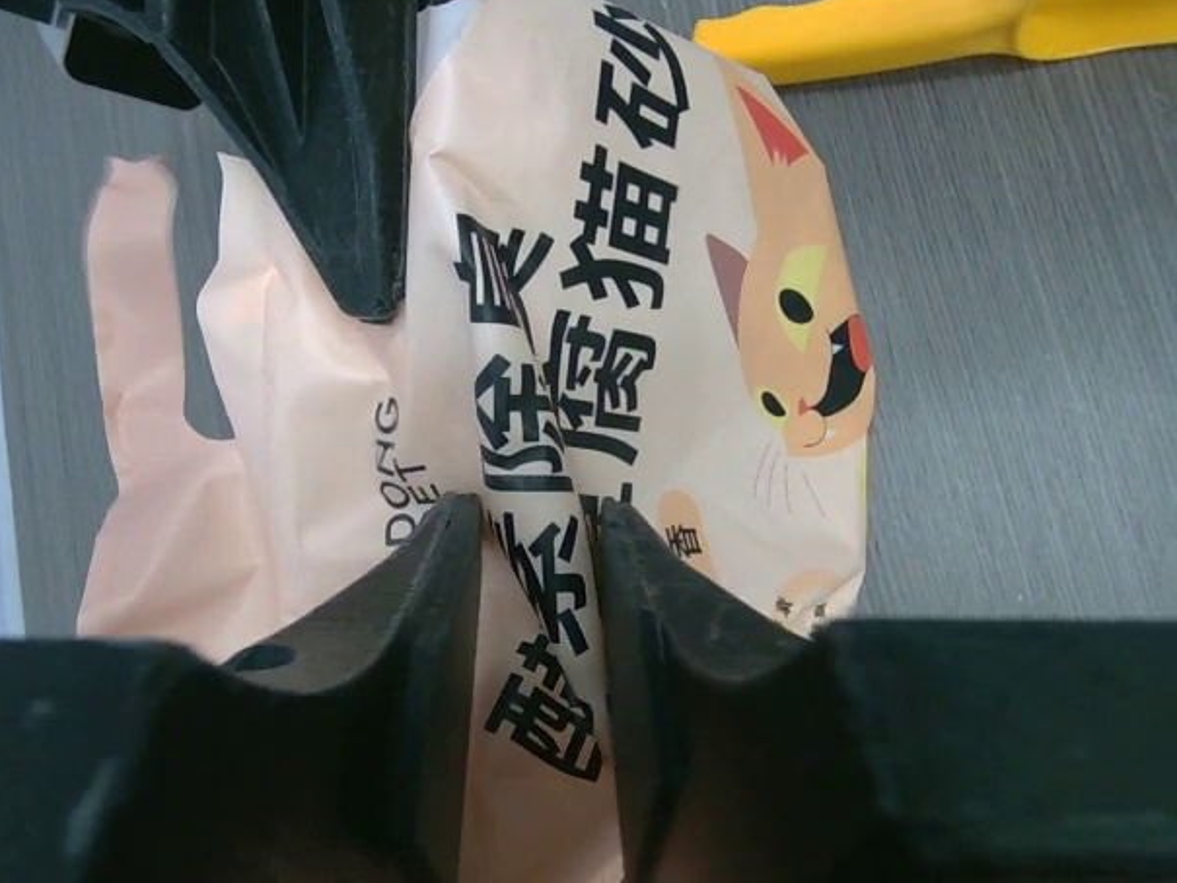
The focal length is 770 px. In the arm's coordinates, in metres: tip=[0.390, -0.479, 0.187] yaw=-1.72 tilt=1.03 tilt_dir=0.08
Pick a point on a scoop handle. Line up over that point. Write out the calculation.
Scoop handle: at (946, 16)
Spot straight below the gripper: (538, 513)
Error right in the picture ≈ 0.098 m
Error up in the picture ≈ 0.166 m
Picture right, in the arm's axes = (cos(yaw), sin(yaw)) = (cos(-1.72), sin(-1.72)) = (-0.149, -0.989)
Picture up, in the arm's axes = (-sin(yaw), cos(yaw)) = (0.989, -0.149)
Move = error right × picture right + error up × picture up = 0.098 × (-0.149, -0.989) + 0.166 × (0.989, -0.149) = (0.150, -0.122) m
New position = tip + move = (0.390, -0.479) + (0.150, -0.122) = (0.540, -0.601) m
Length of the move = √(0.150² + (-0.122)²) = 0.193 m
Lined up before moving (within 0.02 m)? 0.193 ≥ 0.02, so no
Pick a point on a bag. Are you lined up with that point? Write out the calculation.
Bag: at (629, 323)
Spot straight below the gripper: (538, 513)
Error right in the picture ≈ 0.018 m
Error up in the picture ≈ 0.037 m
Picture right, in the arm's axes = (cos(yaw), sin(yaw)) = (cos(-1.72), sin(-1.72)) = (-0.149, -0.989)
Picture up, in the arm's axes = (-sin(yaw), cos(yaw)) = (0.989, -0.149)
Move = error right × picture right + error up × picture up = 0.018 × (-0.149, -0.989) + 0.037 × (0.989, -0.149) = (0.034, -0.023) m
New position = tip + move = (0.390, -0.479) + (0.034, -0.023) = (0.424, -0.502) m
Length of the move = √(0.034² + (-0.023)²) = 0.041 m
Lined up (within 0.02 m)? 0.041 ≥ 0.02, so no
